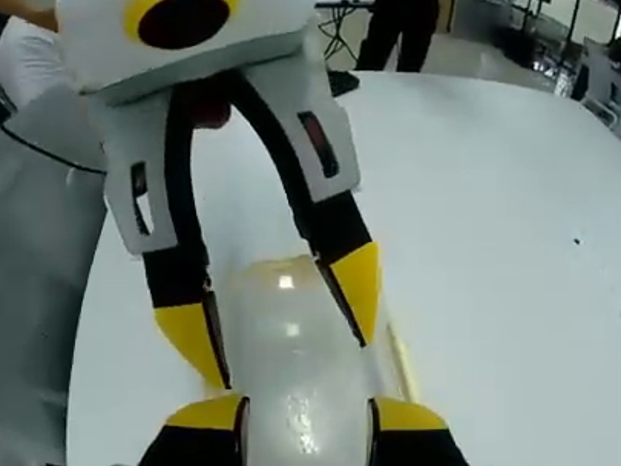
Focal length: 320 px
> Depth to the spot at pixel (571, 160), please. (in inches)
I'd say 17.7 inches.
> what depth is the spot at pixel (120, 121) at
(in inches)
4.0 inches or so.
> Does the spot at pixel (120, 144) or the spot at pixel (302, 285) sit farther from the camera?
It's the spot at pixel (302, 285).
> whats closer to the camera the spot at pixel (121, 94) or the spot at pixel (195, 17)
That would be the spot at pixel (195, 17).
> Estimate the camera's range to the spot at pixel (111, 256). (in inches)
Somewhere near 11.8 inches.
